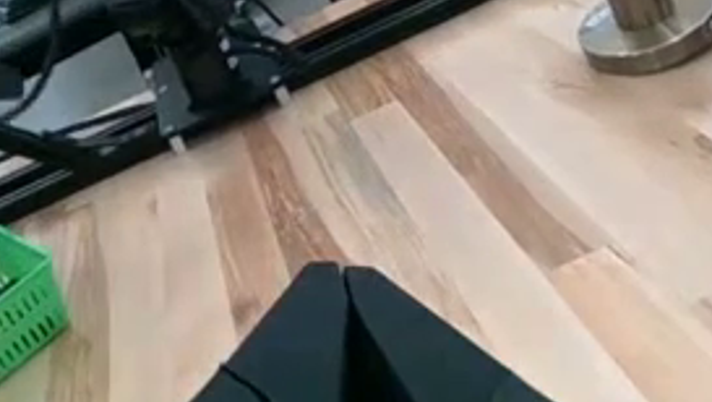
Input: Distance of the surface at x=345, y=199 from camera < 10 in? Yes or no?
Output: no
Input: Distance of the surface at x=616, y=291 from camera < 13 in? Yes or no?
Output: no
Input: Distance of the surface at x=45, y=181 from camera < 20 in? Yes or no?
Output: no
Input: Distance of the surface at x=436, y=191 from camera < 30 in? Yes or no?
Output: yes
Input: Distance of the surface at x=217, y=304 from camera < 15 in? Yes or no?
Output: no
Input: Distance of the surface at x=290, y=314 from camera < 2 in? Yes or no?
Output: no
